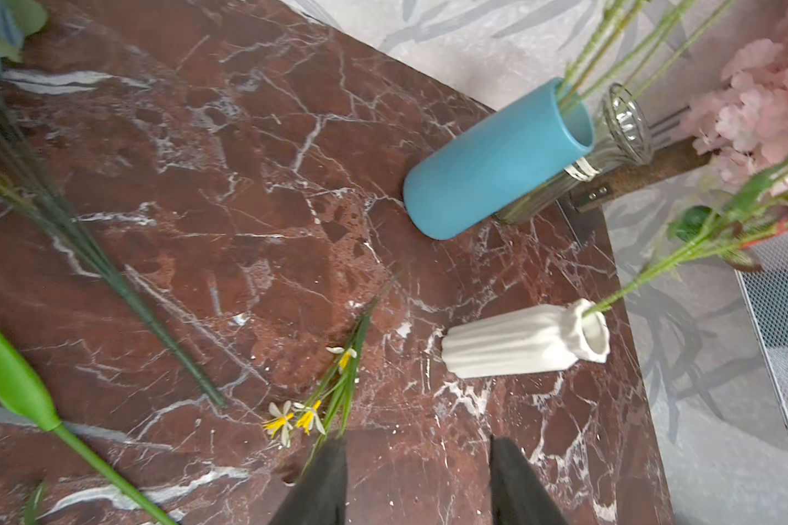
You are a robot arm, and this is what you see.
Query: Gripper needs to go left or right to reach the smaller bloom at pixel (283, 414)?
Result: Confirmed: left.
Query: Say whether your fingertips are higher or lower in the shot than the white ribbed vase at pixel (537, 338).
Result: The fingertips are lower in the shot.
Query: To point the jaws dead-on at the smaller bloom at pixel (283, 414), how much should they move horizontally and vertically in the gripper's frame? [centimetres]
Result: Move 11.2 cm to the left and 16.4 cm down.
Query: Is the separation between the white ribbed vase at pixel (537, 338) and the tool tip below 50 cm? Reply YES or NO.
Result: YES
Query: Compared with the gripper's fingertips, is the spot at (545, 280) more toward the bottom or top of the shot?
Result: The spot at (545, 280) is closer to the top edge than the gripper's fingertips.
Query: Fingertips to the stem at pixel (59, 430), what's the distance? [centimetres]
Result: Around 27.6 cm, I'd say.
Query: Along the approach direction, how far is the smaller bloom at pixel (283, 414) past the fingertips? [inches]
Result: Close to 6.0 in.
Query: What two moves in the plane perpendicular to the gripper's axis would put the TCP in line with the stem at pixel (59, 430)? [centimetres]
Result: The sideways and vertical offset from the gripper's axis to the stem at pixel (59, 430) is 23.0 cm to the left and 11.6 cm down.
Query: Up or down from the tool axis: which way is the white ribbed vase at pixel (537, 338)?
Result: It's down in the gripper's frame.
